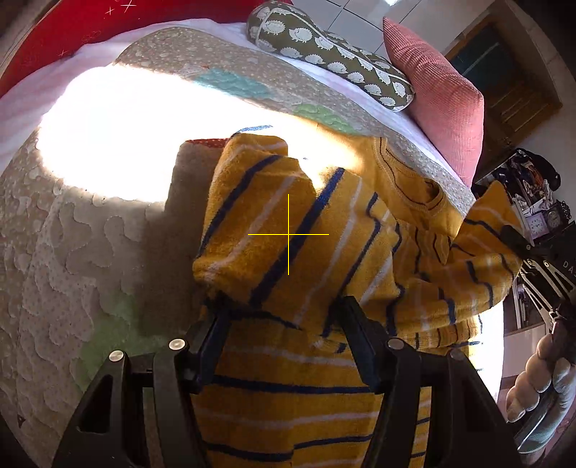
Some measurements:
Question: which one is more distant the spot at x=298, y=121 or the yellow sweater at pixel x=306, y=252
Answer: The spot at x=298, y=121.

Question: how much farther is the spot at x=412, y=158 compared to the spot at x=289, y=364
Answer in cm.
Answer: 22.4 centimetres.

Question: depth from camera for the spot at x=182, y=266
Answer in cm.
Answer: 12.0 centimetres.

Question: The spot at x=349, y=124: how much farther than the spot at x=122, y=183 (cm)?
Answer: 14.7 centimetres.

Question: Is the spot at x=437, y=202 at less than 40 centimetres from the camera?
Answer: Yes.

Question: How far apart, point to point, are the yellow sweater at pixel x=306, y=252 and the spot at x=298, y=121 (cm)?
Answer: 17.6 centimetres.

